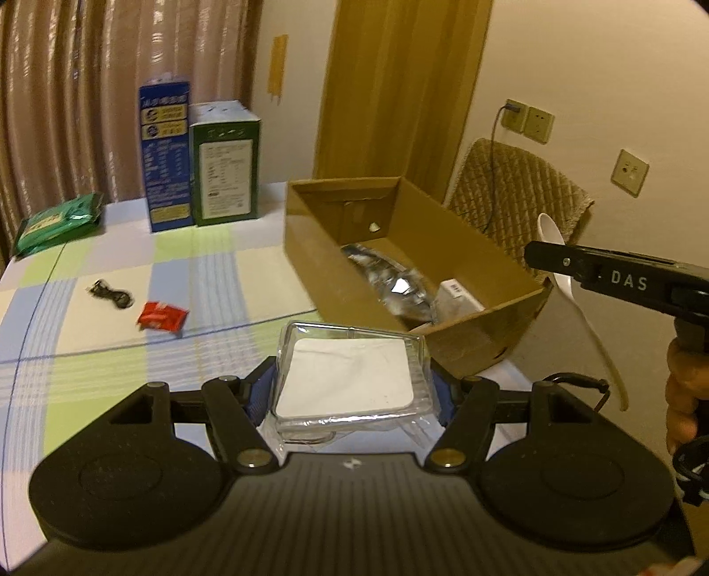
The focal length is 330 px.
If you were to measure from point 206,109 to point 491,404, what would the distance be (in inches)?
28.64

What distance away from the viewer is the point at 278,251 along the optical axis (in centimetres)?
56.8

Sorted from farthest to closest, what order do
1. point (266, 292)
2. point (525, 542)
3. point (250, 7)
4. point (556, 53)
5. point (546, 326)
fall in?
point (250, 7), point (546, 326), point (556, 53), point (266, 292), point (525, 542)

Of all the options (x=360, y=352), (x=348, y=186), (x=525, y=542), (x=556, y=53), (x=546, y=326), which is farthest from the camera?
(x=546, y=326)

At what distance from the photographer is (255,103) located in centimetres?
123.6

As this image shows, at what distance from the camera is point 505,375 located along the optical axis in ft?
1.34

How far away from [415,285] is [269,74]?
39.88 inches

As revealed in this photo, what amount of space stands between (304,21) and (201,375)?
37.42 inches

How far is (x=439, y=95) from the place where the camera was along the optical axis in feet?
2.79

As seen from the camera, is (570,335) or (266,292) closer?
(266,292)

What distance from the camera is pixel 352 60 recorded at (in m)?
0.68

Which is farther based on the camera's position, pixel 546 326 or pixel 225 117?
pixel 546 326

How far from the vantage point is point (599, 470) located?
0.04m

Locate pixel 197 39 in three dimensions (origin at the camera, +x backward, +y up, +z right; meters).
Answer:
(-1.014, 1.055, -0.670)

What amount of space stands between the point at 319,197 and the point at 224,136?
0.21 metres

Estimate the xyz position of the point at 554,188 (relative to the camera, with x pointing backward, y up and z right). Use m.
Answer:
(-0.695, 0.241, 0.507)

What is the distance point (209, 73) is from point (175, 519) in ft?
5.16

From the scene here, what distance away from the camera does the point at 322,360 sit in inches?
5.78

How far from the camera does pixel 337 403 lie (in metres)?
0.13

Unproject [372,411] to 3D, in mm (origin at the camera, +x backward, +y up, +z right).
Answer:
(-122, -50, 8)

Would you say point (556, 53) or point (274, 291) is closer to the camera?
point (274, 291)

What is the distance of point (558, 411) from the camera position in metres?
0.08

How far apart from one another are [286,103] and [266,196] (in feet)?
1.40
